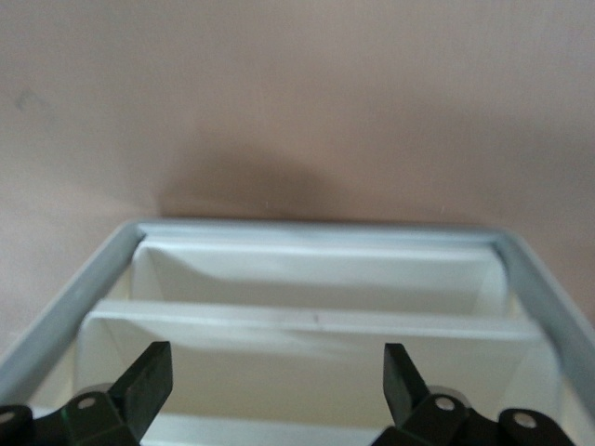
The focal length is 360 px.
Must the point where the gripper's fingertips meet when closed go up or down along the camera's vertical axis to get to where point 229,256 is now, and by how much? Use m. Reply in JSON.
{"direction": "up", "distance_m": 0.040}

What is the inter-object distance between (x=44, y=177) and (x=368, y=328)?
264mm

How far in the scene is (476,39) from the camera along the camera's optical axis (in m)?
0.19

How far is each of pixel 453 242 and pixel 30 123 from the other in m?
0.31

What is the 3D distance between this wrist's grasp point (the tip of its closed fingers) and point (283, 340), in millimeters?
38

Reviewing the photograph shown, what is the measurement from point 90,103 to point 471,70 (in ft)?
0.78

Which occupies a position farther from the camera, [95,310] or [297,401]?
[297,401]

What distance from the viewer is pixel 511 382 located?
0.21 m

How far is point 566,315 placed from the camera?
0.18m

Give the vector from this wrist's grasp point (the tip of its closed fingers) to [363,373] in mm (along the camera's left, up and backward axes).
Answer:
(-48, -26, -52)

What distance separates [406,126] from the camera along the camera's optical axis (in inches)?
8.75

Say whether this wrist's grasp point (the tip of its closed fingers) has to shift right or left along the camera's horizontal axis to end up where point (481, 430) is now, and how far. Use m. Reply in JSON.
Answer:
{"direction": "right", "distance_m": 0.061}

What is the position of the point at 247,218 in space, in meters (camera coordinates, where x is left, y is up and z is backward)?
(0.040, 0.006, -0.274)

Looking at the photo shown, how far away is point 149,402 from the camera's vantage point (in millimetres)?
129

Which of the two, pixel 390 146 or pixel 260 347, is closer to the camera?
pixel 260 347

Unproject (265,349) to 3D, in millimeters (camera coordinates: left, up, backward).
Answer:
(20, -71, -209)

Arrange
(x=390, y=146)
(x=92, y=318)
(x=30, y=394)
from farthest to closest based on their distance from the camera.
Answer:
(x=390, y=146), (x=92, y=318), (x=30, y=394)

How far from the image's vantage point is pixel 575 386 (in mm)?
170

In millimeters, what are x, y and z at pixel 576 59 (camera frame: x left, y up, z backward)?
(-149, 90, -192)

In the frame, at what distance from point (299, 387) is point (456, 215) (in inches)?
6.23

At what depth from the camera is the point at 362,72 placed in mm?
208

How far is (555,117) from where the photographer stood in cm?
20.9

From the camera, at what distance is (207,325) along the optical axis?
0.20 metres

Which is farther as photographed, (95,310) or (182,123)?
(182,123)

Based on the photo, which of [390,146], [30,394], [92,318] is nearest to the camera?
[30,394]

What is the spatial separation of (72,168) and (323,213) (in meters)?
0.19

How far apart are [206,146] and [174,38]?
6.7 cm
